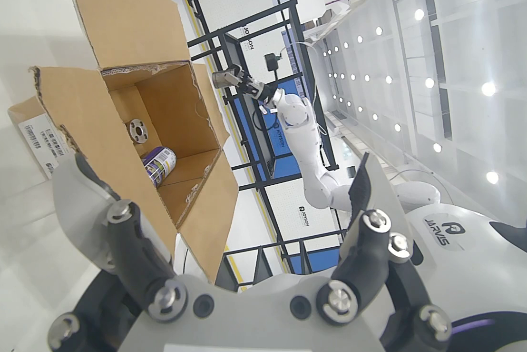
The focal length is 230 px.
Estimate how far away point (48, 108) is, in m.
0.150
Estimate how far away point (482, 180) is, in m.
3.976
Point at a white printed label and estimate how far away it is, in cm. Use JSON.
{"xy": [48, 145], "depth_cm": 29.3}
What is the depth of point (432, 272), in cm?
34.4
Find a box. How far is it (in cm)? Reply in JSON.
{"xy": [143, 25], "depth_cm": 34.6}
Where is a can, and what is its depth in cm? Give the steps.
Location: (160, 161)
Opposite edges: (151, 151), (168, 174)
Span in pixels = √((168 − 151)² + (174 − 151)²) = 29 px
Real span ≈ 6.2 cm
Depth = focal length × real span / span in pixels = 230 × 6.2 / 29 = 49.2 cm
